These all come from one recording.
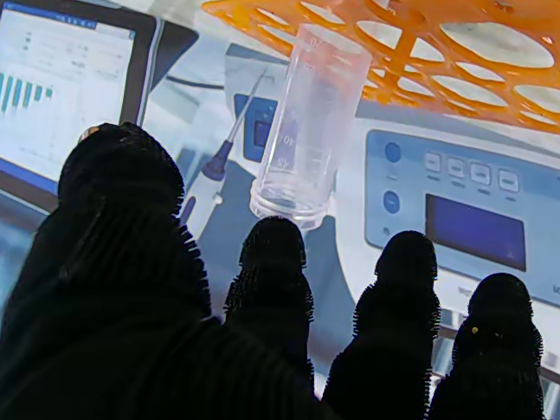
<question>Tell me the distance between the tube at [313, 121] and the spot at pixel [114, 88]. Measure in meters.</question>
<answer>0.788 metres</answer>
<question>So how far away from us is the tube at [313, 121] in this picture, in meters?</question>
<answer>0.153 metres</answer>
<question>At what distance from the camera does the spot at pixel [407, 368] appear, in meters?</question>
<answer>0.105 metres</answer>
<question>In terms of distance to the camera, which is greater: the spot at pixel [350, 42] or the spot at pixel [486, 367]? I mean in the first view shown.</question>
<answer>the spot at pixel [350, 42]</answer>
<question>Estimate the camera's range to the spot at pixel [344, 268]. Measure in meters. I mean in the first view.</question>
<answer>0.636 metres</answer>
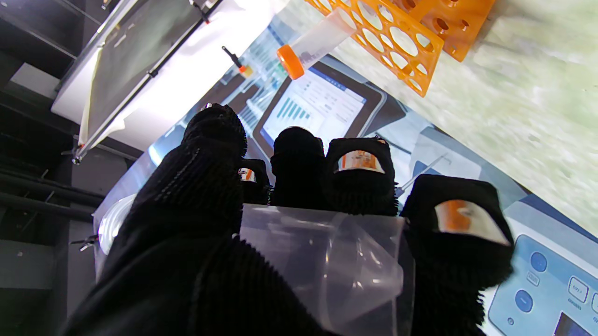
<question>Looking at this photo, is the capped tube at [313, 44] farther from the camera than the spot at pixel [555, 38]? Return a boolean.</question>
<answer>true</answer>
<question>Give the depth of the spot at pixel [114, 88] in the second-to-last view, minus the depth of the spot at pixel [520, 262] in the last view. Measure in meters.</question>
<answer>0.421 metres</answer>
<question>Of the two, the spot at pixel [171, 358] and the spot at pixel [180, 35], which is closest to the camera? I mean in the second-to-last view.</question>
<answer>the spot at pixel [171, 358]</answer>
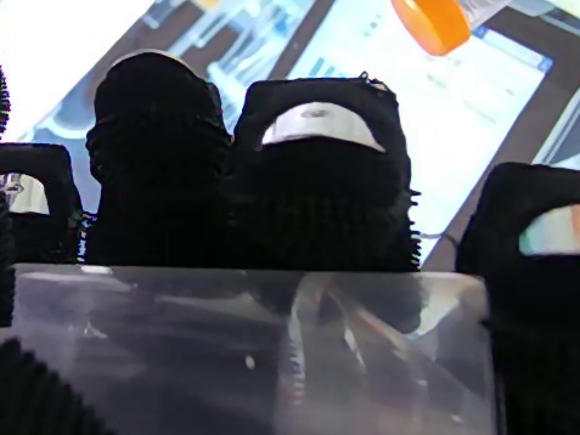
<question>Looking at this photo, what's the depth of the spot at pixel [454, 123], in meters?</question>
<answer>0.775 metres</answer>
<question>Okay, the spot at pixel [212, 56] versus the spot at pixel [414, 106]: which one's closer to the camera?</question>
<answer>the spot at pixel [414, 106]</answer>
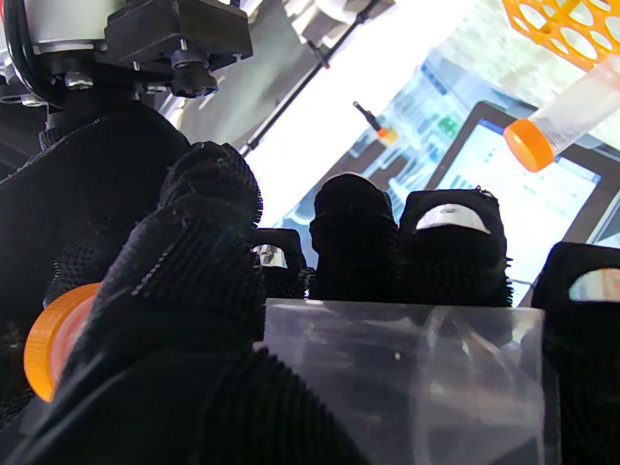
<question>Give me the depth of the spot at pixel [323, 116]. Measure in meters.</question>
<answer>1.286 metres</answer>
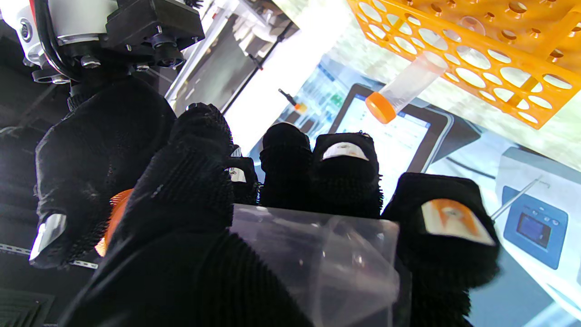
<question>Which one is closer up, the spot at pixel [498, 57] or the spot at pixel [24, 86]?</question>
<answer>the spot at pixel [498, 57]</answer>
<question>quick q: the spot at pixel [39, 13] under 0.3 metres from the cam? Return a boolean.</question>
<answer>true</answer>
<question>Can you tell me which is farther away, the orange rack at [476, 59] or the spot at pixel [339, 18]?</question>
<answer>the spot at pixel [339, 18]</answer>
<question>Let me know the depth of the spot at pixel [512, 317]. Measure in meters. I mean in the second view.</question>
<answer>0.417 metres</answer>
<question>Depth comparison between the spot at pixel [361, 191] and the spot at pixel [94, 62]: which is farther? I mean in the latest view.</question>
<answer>the spot at pixel [94, 62]</answer>
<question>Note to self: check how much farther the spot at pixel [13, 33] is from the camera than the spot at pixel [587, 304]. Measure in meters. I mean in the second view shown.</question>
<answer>2.733 metres</answer>
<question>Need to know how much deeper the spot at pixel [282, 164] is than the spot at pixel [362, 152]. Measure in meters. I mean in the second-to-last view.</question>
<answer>0.238 metres</answer>
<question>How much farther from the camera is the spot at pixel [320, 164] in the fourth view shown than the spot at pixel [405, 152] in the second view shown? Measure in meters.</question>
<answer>0.550 metres</answer>
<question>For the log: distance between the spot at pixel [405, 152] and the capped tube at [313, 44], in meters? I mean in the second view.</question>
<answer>0.458 metres</answer>
